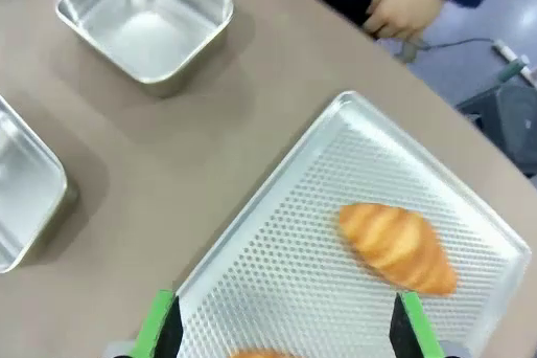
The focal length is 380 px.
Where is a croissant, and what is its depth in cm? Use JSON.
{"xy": [395, 240], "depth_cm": 33.7}
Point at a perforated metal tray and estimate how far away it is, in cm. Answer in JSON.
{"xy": [281, 285], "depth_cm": 36.1}
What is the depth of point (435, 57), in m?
1.518
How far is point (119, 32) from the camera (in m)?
0.384
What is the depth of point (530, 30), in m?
1.671
